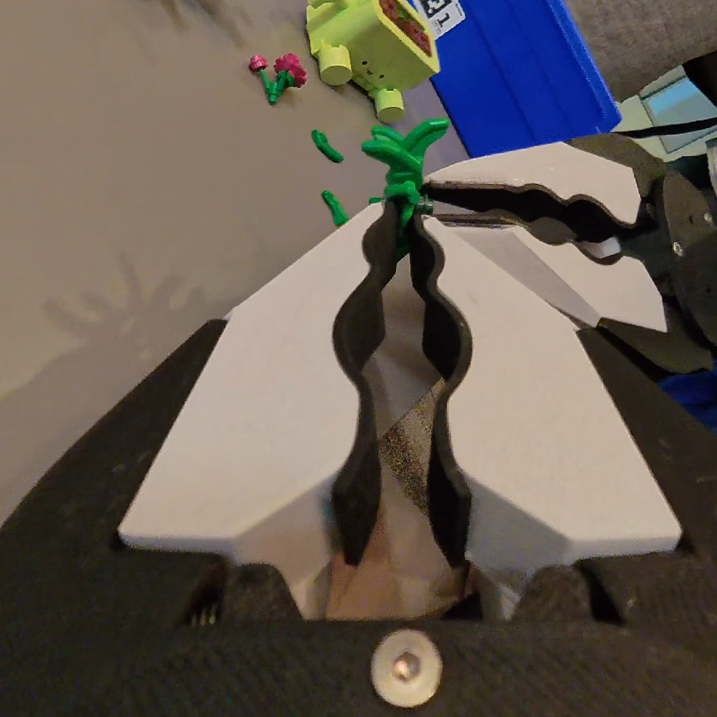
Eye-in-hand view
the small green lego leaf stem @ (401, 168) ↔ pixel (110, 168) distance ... 0.083 m.
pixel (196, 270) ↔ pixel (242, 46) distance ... 0.120 m.
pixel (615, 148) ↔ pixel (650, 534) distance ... 0.178 m.
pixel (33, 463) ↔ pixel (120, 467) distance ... 0.062 m.
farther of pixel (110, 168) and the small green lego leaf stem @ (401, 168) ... Pixel (110, 168).
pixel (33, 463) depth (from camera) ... 0.129 m.
